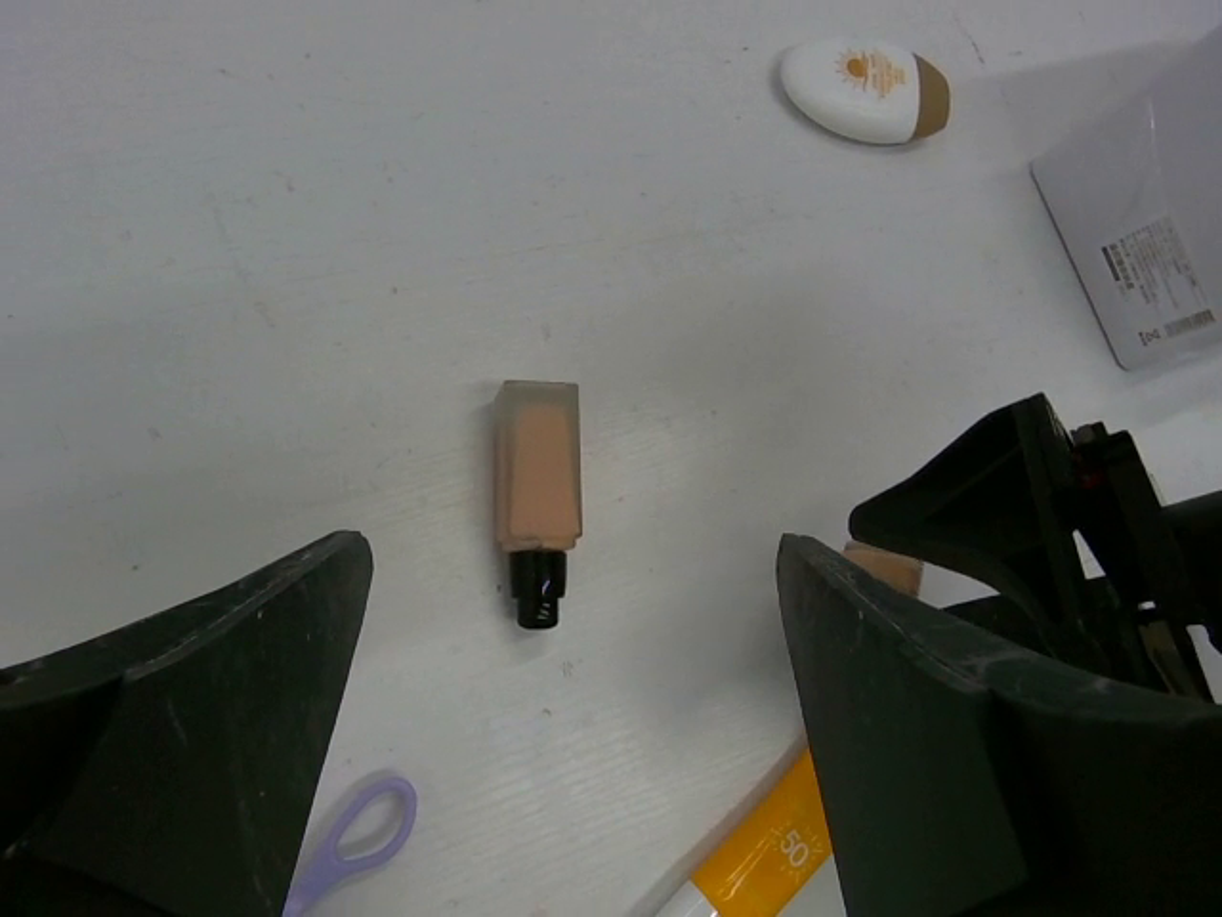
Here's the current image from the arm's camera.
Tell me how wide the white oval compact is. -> 5.4 cm.
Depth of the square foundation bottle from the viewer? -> 30.0 cm.
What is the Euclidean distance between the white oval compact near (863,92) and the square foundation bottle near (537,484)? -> 28.6 cm.
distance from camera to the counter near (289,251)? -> 32.0 cm.
